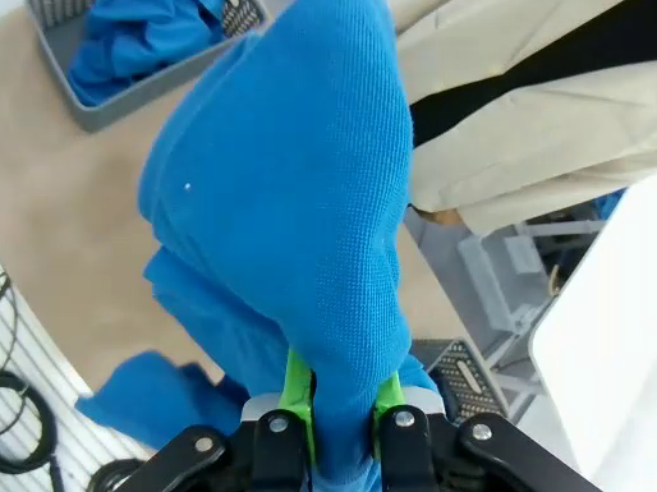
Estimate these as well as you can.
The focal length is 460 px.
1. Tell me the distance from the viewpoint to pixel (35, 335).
Roughly 66.7 centimeters.
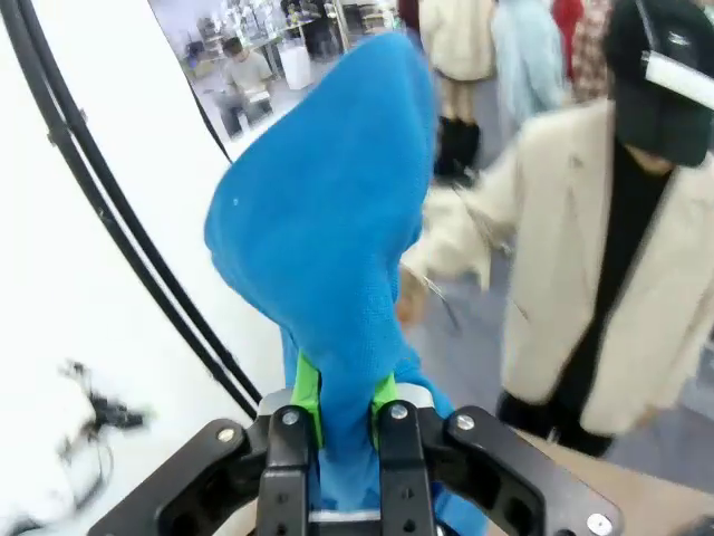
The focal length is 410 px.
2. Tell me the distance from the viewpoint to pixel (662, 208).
Roughly 43.9 centimeters.
